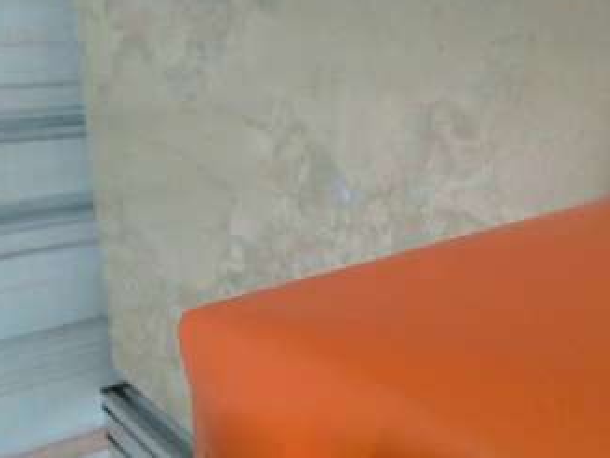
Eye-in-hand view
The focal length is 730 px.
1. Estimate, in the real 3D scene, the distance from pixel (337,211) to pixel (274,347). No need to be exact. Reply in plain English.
Somewhere around 233 millimeters.
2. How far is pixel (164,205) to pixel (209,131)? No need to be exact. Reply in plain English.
Somewhere around 89 millimeters.
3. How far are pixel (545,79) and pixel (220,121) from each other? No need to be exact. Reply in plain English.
Around 224 millimeters, point to point.
